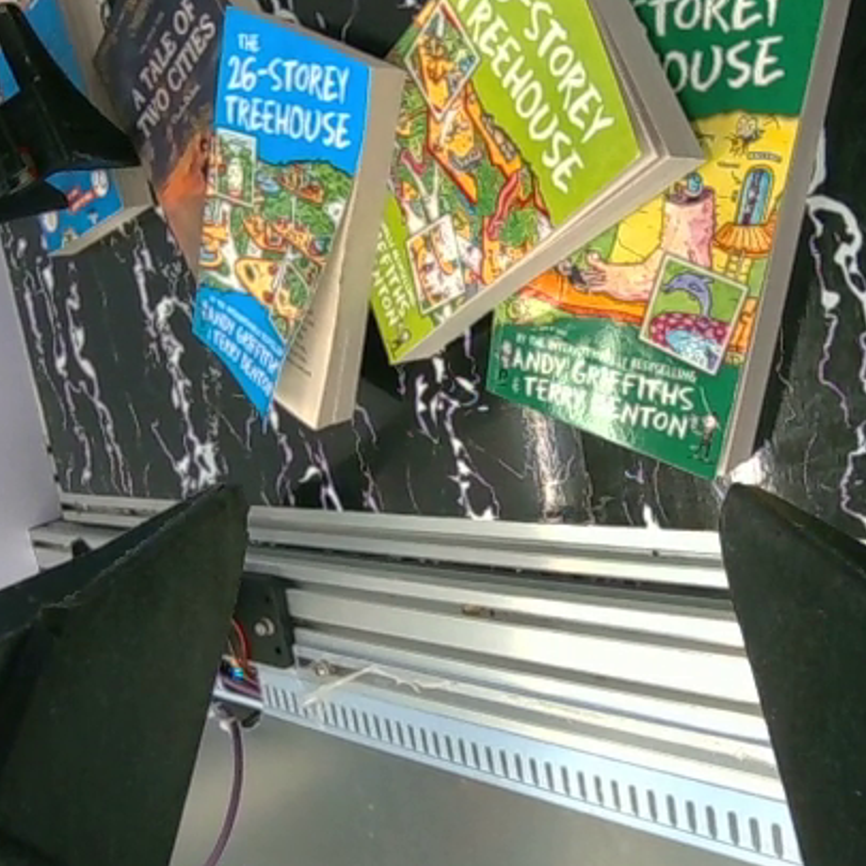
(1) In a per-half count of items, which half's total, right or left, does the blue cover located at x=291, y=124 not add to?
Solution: Right
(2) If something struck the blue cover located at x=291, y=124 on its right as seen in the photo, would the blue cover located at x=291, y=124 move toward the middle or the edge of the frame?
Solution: The edge
